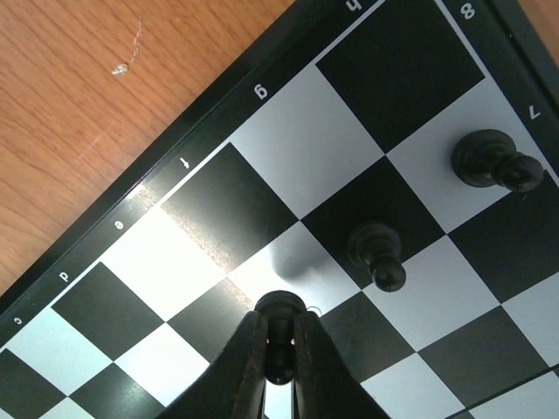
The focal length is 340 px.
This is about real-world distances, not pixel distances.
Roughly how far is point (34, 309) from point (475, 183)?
155 mm

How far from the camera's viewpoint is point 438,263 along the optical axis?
0.106 m

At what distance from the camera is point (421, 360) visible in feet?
0.388

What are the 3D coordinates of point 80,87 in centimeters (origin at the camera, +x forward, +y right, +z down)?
(11.5, -6.8, -4.1)

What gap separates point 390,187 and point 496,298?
0.052 m

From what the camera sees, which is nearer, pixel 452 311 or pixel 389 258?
pixel 389 258

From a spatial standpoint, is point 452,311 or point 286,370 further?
point 452,311

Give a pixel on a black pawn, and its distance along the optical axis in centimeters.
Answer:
(281, 305), 9.5 centimeters

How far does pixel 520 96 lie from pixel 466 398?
10.3 cm

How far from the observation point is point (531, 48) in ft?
0.279

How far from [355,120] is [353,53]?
0.056 ft

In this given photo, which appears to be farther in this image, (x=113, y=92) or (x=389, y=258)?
(x=113, y=92)

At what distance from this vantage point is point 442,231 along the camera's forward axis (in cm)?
10.2

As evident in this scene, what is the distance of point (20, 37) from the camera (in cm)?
11.2

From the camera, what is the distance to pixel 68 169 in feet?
0.411

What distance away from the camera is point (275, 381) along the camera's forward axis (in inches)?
3.34

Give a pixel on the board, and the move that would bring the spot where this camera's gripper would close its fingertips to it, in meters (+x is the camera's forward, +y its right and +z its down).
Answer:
(201,217), offset (0.013, -0.026, -0.031)

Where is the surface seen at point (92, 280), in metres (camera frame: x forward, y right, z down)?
(0.120, -0.066, 0.025)

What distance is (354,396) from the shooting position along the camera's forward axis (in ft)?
0.177
